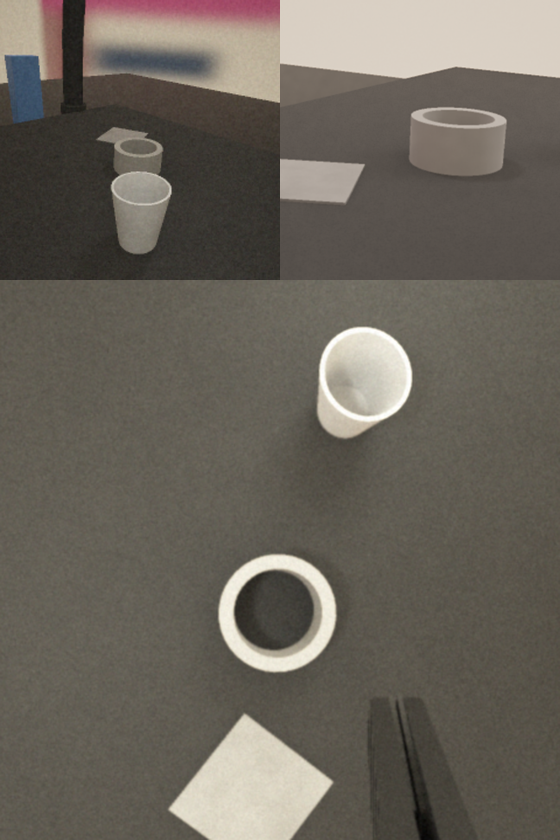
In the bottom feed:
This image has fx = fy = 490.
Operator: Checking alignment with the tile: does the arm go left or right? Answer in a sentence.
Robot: Relative to my fingers, the tile is on my left.
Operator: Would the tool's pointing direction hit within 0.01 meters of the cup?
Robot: Nope
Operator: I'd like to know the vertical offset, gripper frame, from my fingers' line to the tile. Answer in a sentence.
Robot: In the wrist view, the vertical jog that puts the tool tip in line with the tile is 0.312 meters down.
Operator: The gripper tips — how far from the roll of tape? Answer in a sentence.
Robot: The gap from the gripper tips to the roll of tape is around 0.304 meters.
